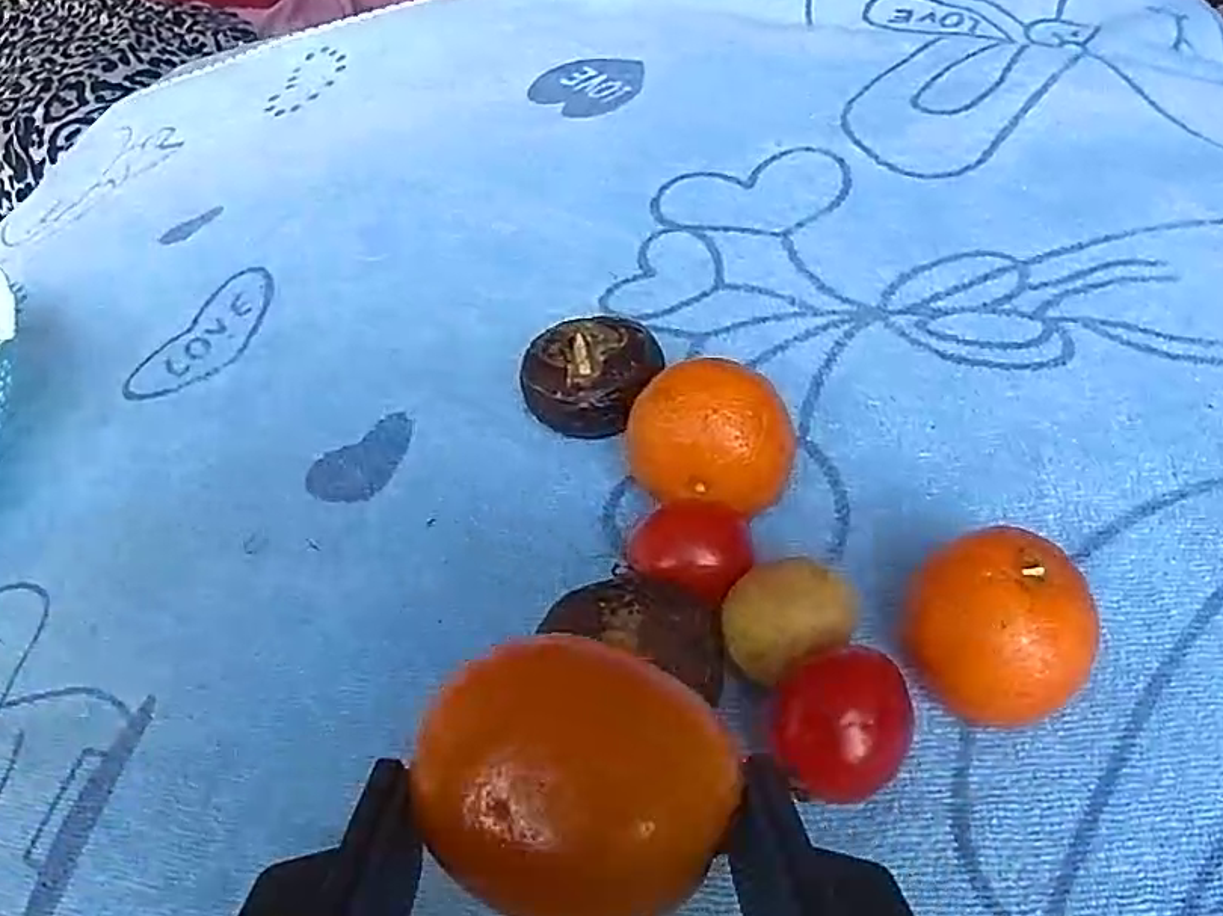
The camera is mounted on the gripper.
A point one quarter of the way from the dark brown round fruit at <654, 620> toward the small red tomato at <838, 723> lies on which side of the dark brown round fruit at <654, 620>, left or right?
right
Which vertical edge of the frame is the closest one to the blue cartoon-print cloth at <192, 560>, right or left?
left
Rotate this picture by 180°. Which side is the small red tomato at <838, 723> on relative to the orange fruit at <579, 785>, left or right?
left
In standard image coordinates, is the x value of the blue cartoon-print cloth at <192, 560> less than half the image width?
yes
